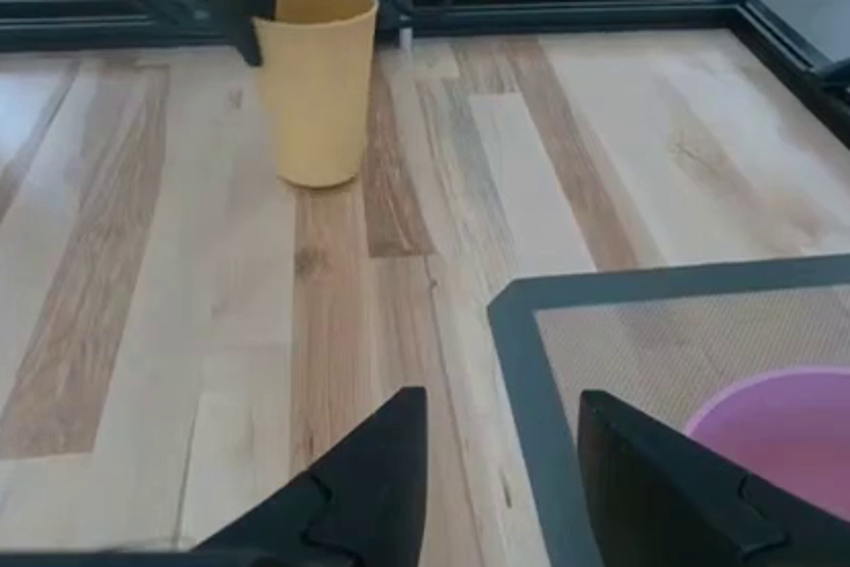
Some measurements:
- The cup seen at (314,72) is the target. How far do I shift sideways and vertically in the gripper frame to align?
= Left by 8.4 cm, up by 4.5 cm
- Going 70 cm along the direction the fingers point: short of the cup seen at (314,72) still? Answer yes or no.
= No
